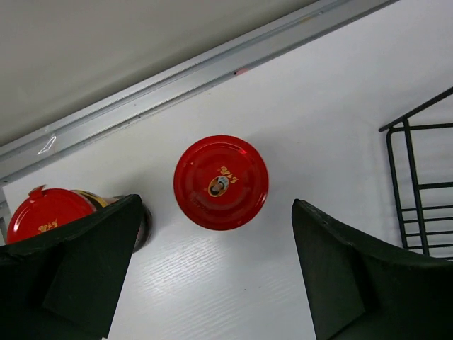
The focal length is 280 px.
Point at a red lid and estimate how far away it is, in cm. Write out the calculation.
Location: (221, 180)
Edges: (173, 182), (267, 182)
Size in the image = 267 − 173 = 94 px
True size ≈ 6.4 cm
Depth = focal length × true size / size in the image = 280 × 6.4 / 94 = 19.1 cm
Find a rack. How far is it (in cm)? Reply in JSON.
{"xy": [411, 237], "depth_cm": 30.4}
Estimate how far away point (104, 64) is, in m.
0.320
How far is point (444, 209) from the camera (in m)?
0.306
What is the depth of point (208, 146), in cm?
19.1
